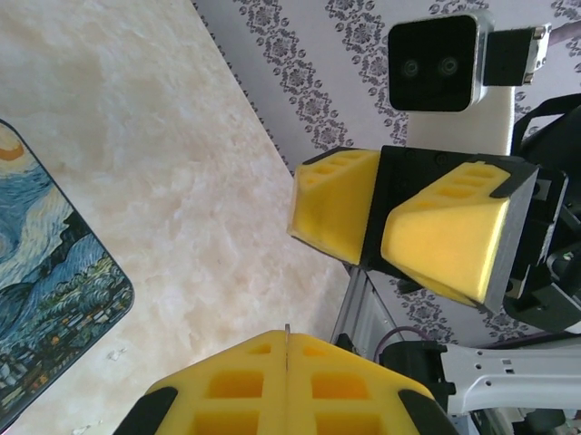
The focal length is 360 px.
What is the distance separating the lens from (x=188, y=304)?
34.0 centimetres

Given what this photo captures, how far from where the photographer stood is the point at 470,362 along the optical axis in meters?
0.393

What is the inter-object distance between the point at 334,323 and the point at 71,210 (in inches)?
17.46

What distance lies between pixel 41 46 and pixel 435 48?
0.330 m

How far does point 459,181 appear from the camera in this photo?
12.9 centimetres

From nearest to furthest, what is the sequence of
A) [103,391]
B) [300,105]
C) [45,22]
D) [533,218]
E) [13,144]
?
[533,218] → [13,144] → [103,391] → [45,22] → [300,105]

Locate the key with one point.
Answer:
(286, 335)

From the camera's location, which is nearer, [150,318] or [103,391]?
[103,391]

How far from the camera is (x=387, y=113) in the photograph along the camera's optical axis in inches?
24.39

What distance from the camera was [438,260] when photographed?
110mm

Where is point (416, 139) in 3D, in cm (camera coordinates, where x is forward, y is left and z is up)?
(18.4, -6.8, 4.2)

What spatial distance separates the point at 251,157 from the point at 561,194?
0.437 m

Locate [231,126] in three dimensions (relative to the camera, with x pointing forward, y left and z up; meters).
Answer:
(0.532, 0.078, 0.140)

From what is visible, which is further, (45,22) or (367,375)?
(45,22)

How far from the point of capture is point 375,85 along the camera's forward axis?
0.609 meters

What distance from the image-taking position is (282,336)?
0.287 feet

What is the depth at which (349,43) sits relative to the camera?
0.597 meters

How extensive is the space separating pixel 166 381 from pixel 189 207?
33.9 cm
